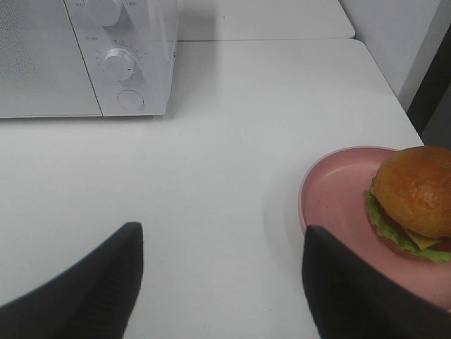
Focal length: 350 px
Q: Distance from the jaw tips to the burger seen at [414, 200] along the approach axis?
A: 7.5 in
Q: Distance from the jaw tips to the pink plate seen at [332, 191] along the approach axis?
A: 11.3 in
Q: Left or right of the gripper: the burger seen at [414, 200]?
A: right
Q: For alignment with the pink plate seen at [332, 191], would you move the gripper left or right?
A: right
